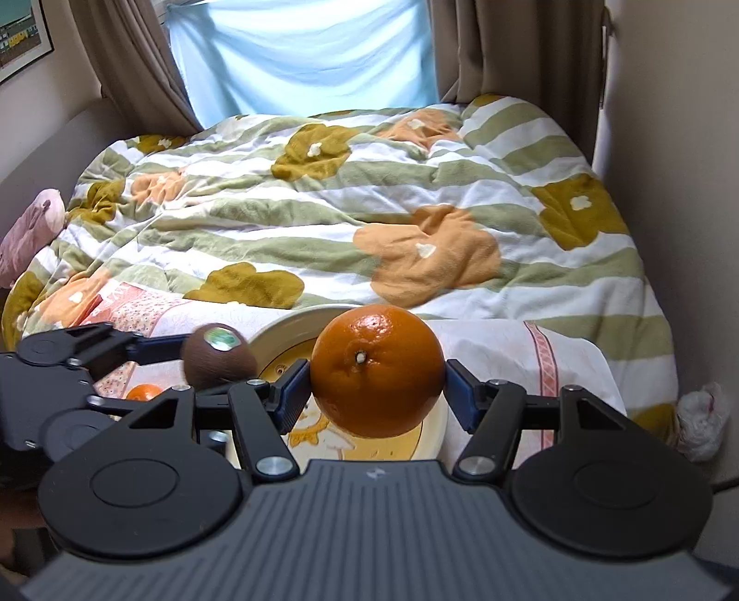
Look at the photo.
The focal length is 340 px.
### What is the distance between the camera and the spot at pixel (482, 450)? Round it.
~6 centimetres.

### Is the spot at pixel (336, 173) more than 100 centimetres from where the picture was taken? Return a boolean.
False

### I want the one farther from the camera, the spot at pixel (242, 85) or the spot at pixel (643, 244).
The spot at pixel (242, 85).

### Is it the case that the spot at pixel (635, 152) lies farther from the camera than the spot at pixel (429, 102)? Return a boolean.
False

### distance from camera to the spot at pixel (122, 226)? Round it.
~88 centimetres.

